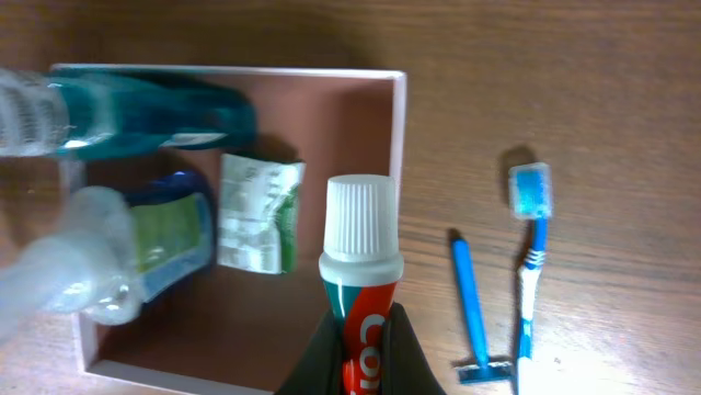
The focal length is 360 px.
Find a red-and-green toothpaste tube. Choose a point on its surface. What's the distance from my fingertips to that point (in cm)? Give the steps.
Where the fingertips would meet: at (346, 327), depth ≈ 9.5 cm
Red-and-green toothpaste tube: at (362, 261), depth ≈ 7.8 cm
Ahead = object depth - fingertip depth = 7.8 - 9.5 = -1.7 cm
Right of the fingertips ≈ 0.3 cm
Down from the fingertips ≈ -2.0 cm
Straight-line distance = √(ahead² + right² + down²) = √((-1.7)² + 0.3² + (-2.0)²) = 2.6 cm
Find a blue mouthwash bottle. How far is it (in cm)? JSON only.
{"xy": [91, 115], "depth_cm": 14.3}
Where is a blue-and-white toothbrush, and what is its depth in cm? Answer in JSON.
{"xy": [529, 176], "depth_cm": 23.8}
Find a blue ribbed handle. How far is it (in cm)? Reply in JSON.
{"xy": [461, 248], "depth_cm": 25.9}
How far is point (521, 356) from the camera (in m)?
0.267
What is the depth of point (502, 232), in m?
0.257
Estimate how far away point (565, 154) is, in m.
0.242
